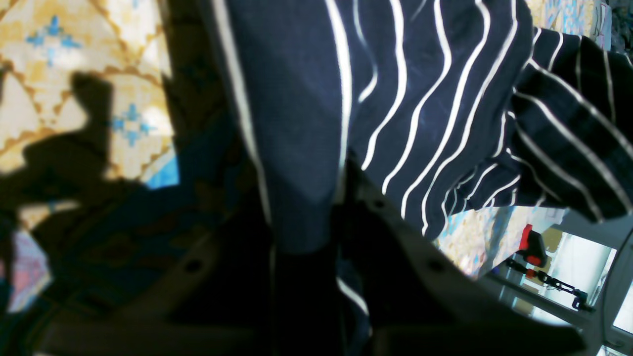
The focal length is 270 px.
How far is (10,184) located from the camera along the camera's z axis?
7.3 centimetres

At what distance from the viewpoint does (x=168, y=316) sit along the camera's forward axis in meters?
0.051

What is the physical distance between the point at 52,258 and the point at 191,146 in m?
0.055

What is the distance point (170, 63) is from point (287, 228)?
68mm

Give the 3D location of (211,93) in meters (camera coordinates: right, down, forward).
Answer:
(-0.041, -0.033, 0.100)

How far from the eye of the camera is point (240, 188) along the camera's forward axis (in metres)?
0.118

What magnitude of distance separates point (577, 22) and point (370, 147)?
0.591 meters

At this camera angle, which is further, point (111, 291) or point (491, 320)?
point (111, 291)

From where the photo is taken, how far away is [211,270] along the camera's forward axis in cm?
6.3

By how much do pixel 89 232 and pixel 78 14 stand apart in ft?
0.214

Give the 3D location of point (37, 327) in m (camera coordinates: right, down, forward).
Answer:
(-0.092, 0.047, 0.084)

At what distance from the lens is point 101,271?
3.62 inches

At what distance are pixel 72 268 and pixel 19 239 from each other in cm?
1.7

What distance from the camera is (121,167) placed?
89 mm

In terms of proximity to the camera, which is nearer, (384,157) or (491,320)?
(491,320)

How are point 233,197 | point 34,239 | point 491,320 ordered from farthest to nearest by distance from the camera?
point 233,197
point 34,239
point 491,320

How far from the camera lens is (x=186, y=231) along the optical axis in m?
0.107

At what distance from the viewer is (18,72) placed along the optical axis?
69mm

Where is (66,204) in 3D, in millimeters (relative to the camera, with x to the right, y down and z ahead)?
(-79, 7, 82)

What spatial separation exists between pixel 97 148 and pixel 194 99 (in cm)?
3.4

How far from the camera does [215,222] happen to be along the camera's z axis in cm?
11.4

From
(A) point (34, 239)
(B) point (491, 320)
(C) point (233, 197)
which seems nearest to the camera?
(B) point (491, 320)

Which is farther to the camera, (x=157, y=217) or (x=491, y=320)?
(x=157, y=217)
